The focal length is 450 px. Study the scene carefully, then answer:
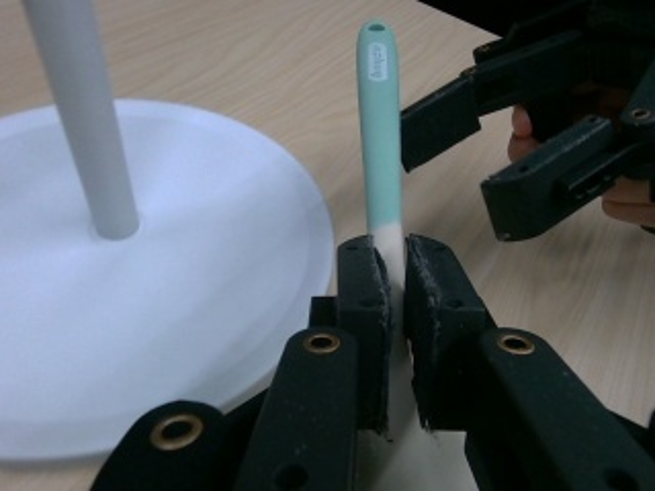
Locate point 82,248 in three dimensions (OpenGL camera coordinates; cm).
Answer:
(-11.1, -0.1, -20.8)

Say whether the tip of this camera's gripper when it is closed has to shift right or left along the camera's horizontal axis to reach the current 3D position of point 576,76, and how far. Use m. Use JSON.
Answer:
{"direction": "right", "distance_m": 0.087}

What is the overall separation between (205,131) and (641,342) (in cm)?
27.7

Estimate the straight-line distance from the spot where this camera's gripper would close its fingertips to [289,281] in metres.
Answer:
0.11

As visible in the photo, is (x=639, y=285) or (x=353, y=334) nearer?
(x=353, y=334)

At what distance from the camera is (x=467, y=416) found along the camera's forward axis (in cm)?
8.0

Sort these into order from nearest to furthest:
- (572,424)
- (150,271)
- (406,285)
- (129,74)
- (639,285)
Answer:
(572,424) → (406,285) → (150,271) → (639,285) → (129,74)

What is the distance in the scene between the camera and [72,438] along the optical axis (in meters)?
0.16

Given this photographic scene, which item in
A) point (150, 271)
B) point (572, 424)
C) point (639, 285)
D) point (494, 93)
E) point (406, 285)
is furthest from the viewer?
point (639, 285)

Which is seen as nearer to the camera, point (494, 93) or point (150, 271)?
point (494, 93)

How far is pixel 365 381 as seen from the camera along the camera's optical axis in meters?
0.08

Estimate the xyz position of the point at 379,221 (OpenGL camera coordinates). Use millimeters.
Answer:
(12, 5, -102)

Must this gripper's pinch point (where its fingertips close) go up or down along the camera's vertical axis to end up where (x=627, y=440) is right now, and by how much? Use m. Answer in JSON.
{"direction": "down", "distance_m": 0.016}

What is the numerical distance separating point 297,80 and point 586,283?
0.825ft

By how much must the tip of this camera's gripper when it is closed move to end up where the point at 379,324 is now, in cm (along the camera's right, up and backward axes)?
(-0.7, -0.7, 3.3)

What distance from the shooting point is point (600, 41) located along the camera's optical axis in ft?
0.56

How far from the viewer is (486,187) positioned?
0.13 m

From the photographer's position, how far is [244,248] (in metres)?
0.22

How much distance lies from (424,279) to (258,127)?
0.24 metres

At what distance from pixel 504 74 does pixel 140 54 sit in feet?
0.91

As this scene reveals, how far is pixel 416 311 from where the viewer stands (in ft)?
0.29

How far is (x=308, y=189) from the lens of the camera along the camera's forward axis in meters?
0.26

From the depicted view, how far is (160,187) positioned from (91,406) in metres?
0.12

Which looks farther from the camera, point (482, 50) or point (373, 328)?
point (482, 50)

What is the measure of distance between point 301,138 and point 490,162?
13.7 cm

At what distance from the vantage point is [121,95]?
30.5 centimetres

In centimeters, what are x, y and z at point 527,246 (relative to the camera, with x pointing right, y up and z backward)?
(12.3, -0.1, -26.7)
